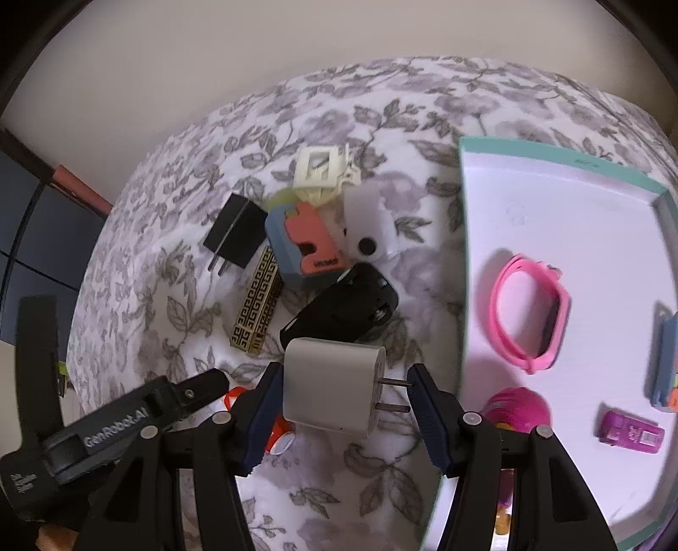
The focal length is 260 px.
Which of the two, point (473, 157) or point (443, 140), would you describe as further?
point (443, 140)

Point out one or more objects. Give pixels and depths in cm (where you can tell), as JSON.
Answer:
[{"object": "magenta toy car", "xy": [632, 432]}, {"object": "pink band", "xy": [529, 312]}, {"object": "white power adapter", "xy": [330, 382], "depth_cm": 10.1}, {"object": "teal-rimmed white tray", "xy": [550, 148]}, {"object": "floral blanket", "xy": [373, 474], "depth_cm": 13.0}]

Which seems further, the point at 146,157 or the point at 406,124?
the point at 146,157

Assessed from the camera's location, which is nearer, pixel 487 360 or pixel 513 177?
pixel 487 360

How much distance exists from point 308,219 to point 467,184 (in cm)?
12.0

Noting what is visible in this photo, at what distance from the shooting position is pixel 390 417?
138 millimetres

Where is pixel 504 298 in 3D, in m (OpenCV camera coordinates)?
(0.095, 0.000, 0.133)

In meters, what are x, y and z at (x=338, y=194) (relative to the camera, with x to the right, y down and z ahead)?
(-0.004, -0.079, 0.186)

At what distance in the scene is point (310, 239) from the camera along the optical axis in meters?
0.167

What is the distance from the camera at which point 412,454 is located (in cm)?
12.7

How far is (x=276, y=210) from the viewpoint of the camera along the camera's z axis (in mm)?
178

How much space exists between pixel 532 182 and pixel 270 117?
1.094 ft

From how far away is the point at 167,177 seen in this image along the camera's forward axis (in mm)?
363

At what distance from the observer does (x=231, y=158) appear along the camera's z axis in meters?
0.286

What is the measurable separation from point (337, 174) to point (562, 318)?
17.7 cm

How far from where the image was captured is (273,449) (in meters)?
0.136

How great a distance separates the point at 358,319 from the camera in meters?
0.139

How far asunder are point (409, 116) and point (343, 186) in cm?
11.4
